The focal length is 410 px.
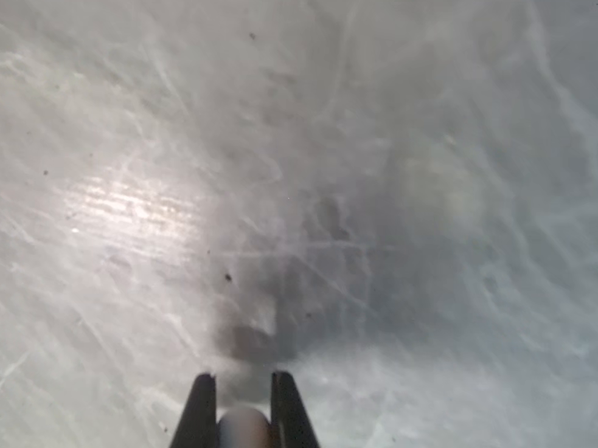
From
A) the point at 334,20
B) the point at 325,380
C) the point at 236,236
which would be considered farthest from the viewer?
the point at 325,380

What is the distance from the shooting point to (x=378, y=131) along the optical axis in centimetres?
8.0

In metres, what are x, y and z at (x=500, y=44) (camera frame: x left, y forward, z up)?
(-0.035, 0.073, 0.030)

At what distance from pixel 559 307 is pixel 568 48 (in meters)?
0.053

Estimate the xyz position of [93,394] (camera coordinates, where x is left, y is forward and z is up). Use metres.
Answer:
(0.059, 0.118, -0.045)

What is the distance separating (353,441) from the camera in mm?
124

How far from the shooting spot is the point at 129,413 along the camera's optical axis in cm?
12.1

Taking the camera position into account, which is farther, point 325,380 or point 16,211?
point 325,380

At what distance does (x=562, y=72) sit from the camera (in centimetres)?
7.6

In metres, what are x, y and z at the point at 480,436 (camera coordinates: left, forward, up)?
(-0.045, 0.121, -0.049)

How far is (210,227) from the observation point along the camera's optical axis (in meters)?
0.091

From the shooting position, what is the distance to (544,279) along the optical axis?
0.097 metres

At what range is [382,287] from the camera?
0.323ft

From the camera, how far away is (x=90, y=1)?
0.219ft

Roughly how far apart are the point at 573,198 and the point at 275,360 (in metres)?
0.073

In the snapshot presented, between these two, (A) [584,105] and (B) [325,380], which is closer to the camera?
(A) [584,105]

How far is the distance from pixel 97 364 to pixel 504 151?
0.110 meters

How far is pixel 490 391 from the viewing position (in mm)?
113

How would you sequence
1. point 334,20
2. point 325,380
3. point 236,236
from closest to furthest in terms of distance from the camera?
point 334,20 < point 236,236 < point 325,380

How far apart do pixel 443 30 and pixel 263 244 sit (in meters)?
0.053

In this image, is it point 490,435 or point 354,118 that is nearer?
point 354,118

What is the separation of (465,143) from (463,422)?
0.072 m

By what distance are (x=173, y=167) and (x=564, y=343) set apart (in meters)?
0.095
